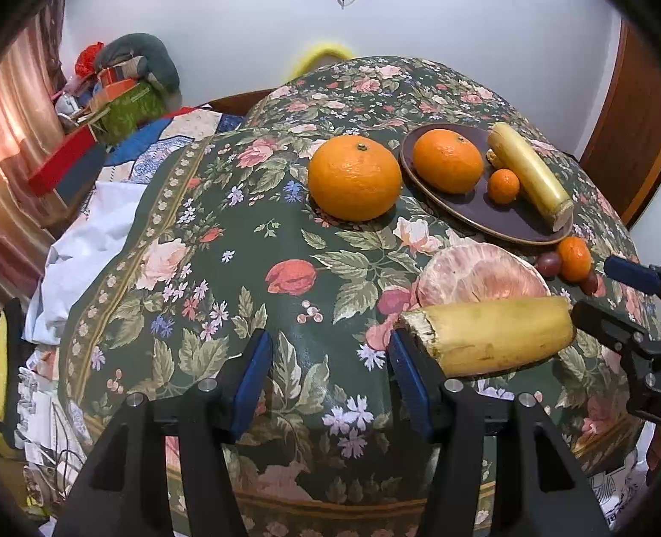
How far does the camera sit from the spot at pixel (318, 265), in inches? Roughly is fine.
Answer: Seen from the camera, the spot at pixel (318, 265) lies at a depth of 6 in.
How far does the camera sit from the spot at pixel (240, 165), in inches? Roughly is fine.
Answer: Seen from the camera, the spot at pixel (240, 165) lies at a depth of 9 in.
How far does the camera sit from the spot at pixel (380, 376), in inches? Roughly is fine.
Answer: Seen from the camera, the spot at pixel (380, 376) lies at a depth of 5 in.
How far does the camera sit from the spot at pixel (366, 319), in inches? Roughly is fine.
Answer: Seen from the camera, the spot at pixel (366, 319) lies at a depth of 5 in.
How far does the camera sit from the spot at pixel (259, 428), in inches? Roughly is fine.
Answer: Seen from the camera, the spot at pixel (259, 428) lies at a depth of 4 in.
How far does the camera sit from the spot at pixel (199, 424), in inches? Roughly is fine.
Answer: Seen from the camera, the spot at pixel (199, 424) lies at a depth of 2 in.
